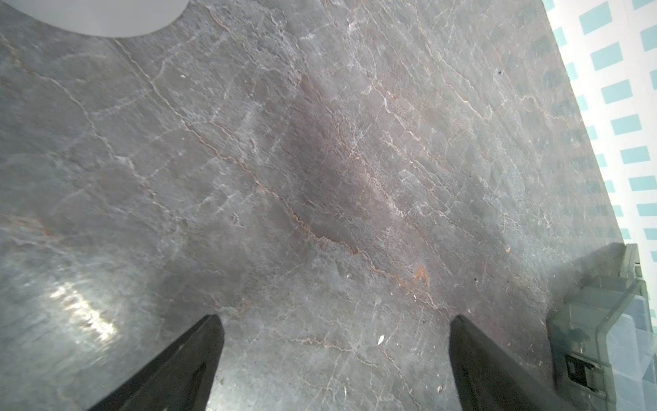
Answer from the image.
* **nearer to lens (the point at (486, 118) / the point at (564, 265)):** The point at (486, 118)
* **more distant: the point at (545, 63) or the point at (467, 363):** The point at (545, 63)
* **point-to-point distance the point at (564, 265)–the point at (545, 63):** 11.0 in
